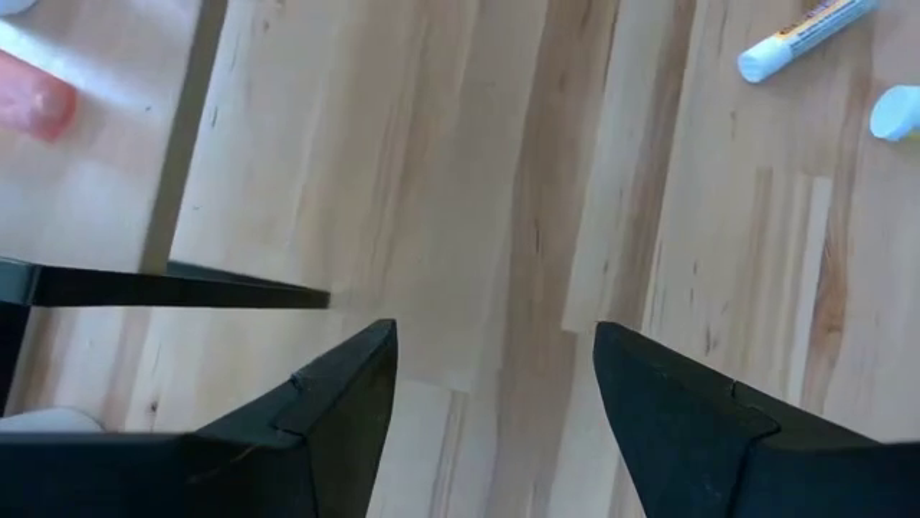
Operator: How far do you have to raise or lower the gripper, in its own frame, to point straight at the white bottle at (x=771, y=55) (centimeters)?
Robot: Up by 7.6 cm.
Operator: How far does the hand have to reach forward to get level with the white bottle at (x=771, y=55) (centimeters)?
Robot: 17.9 cm.
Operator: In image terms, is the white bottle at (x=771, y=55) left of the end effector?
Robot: No.
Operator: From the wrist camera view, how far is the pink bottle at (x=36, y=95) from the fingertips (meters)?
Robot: 0.172 m.
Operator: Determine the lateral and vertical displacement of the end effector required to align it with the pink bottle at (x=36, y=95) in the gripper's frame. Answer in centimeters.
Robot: Left by 15.0 cm, up by 5.5 cm.
